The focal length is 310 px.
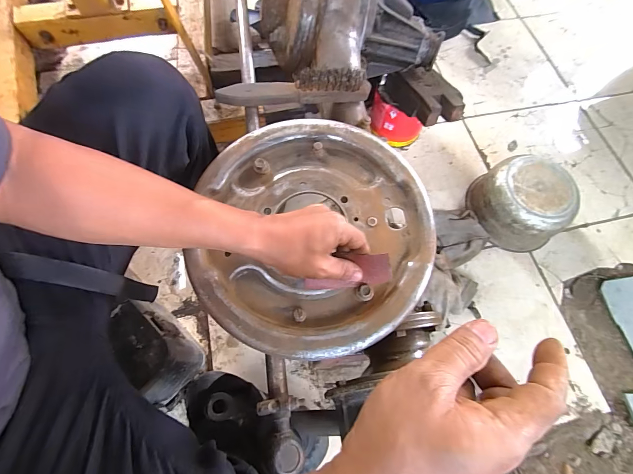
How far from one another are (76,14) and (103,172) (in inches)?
31.34

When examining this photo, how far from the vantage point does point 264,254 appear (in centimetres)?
29.9

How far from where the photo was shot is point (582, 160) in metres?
0.851

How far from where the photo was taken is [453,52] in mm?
1008

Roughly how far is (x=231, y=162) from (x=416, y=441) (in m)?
0.357

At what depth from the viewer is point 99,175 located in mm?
265

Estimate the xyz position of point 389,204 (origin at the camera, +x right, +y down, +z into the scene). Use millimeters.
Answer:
(95, -42, 406)

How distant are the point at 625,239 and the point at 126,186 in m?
1.053

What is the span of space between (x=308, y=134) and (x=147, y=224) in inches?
9.27

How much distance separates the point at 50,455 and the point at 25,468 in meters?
0.016

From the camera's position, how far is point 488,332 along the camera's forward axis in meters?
0.190

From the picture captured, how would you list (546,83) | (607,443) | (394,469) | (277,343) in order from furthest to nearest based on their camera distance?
(546,83)
(607,443)
(277,343)
(394,469)

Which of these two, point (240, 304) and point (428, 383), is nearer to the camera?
point (428, 383)

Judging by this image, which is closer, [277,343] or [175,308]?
[277,343]

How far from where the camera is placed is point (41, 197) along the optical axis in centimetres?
24.8

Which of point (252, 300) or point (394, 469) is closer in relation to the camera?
point (394, 469)

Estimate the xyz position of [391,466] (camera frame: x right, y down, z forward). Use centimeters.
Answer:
(3.6, 11.0, 15.1)

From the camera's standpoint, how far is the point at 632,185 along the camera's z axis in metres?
0.823

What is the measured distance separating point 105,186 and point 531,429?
33.8 cm

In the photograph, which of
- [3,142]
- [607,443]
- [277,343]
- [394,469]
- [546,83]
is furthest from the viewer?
[546,83]

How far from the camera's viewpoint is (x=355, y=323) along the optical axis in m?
0.350

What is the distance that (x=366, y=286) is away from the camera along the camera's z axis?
359mm

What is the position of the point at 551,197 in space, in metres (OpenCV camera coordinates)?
(0.515, -0.087, 0.690)
